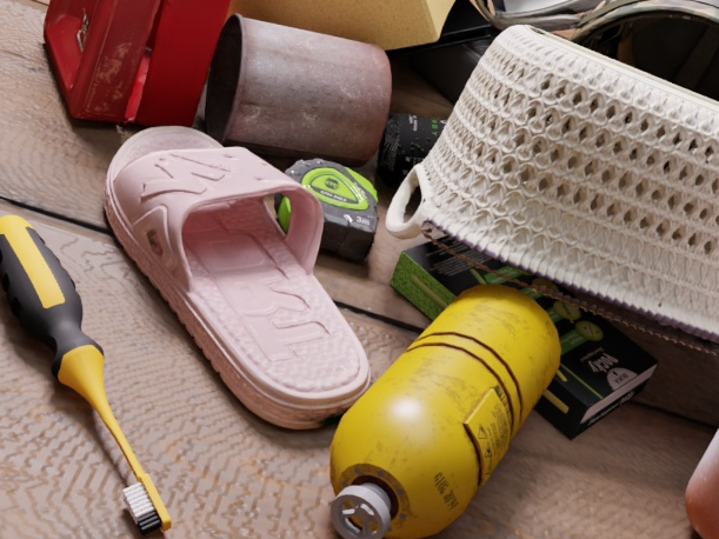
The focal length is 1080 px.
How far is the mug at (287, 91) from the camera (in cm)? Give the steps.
Edges: (208, 75), (389, 115)
Physical size ≈ 12.8 cm
Apparent size = √((389 - 208)² + (115 - 75)²) = 185 px
Distance = focal length · physical size / apparent size = 1080 · 12.8 / 185 = 74.7 cm
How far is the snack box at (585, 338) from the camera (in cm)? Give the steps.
Edges: (420, 243), (615, 408)
Physical size ≈ 15.4 cm
Apparent size = √((615 - 420)² + (408 - 243)²) = 255 px
Distance = focal length · physical size / apparent size = 1080 · 15.4 / 255 = 65.2 cm
